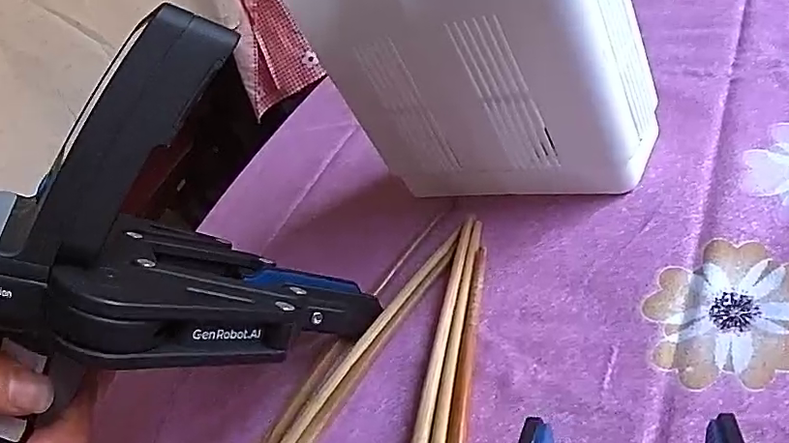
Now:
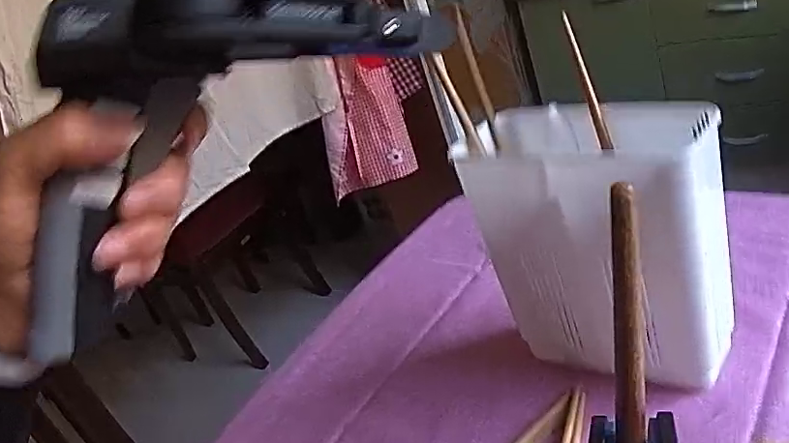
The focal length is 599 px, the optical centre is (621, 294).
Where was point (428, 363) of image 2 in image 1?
[298, 234]
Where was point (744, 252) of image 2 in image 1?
[669, 38]
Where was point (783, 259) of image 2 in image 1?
[719, 38]
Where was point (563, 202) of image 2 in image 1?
out of view
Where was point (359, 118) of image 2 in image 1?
[267, 28]
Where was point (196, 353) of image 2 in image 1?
hidden
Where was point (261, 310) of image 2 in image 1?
hidden
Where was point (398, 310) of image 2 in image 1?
[274, 187]
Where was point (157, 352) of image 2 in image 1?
hidden
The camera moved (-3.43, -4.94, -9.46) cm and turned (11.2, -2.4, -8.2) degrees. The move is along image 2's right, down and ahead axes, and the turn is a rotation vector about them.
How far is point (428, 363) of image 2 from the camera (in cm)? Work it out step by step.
In image 1: (298, 234)
Lens distortion: too large to triangulate
Estimated depth ~ 42.4 cm
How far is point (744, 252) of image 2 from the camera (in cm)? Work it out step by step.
In image 1: (669, 38)
Lens distortion: too large to triangulate
Estimated depth ~ 46.1 cm
